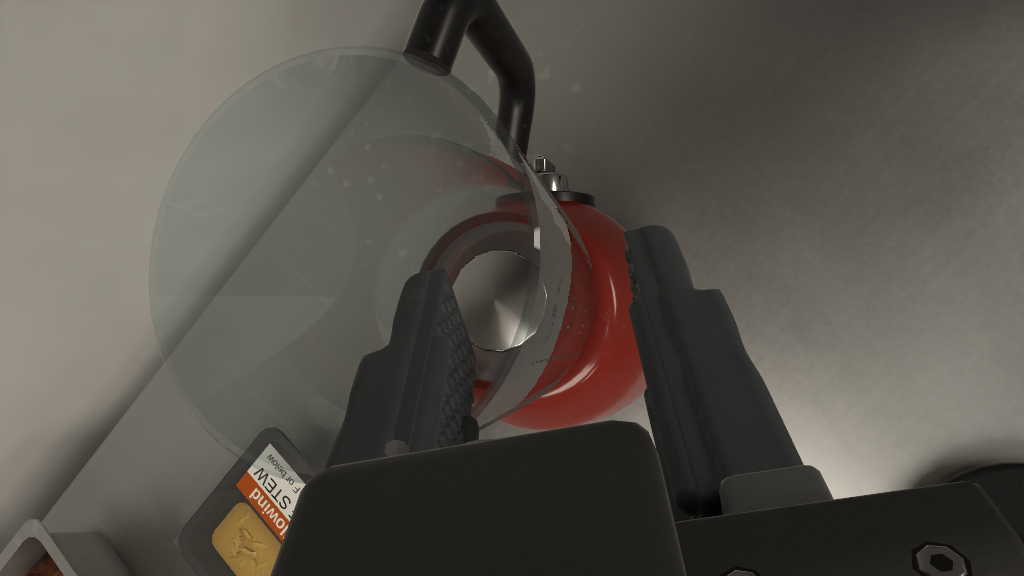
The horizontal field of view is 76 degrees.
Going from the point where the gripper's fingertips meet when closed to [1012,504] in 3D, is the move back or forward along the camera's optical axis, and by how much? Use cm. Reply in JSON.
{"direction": "forward", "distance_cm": 26.8}

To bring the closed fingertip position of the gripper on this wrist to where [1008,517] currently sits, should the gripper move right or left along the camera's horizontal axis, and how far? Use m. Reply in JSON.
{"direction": "right", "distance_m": 0.313}

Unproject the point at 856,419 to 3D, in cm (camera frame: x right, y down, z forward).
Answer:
(25.0, 9.6, 47.8)

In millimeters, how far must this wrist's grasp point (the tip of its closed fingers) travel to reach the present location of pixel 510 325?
214

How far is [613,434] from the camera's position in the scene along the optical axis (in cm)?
5.4

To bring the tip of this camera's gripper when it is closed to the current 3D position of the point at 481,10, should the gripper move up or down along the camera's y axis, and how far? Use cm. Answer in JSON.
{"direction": "up", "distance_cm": 10.5}

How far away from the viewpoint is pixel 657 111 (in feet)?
1.77

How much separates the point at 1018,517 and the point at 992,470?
0.102 feet

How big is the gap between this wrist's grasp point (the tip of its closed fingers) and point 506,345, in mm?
217

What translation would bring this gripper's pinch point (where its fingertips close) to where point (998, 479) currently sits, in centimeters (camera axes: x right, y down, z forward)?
(31.0, 12.3, 27.2)

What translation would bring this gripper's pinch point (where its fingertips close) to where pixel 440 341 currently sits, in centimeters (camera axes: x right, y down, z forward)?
(-2.2, 0.8, -2.9)

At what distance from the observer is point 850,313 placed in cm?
48.6

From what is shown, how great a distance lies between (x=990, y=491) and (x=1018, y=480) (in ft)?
0.06

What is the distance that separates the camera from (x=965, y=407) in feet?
1.51

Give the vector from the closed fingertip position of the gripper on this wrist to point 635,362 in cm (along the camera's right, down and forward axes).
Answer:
(6.9, 4.4, 25.4)

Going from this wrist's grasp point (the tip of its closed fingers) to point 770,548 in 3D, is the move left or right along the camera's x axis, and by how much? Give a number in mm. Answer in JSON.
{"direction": "right", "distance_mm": 18}

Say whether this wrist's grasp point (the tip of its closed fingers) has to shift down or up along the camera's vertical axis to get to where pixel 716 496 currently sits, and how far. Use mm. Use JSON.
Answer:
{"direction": "down", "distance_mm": 24}

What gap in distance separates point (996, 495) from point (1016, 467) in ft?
0.07

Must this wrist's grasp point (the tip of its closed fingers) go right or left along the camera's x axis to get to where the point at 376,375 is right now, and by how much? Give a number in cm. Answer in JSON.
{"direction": "left", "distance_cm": 3.3}

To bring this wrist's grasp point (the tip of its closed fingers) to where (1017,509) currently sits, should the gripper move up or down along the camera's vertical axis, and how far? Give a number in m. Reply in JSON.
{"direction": "down", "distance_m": 0.140}
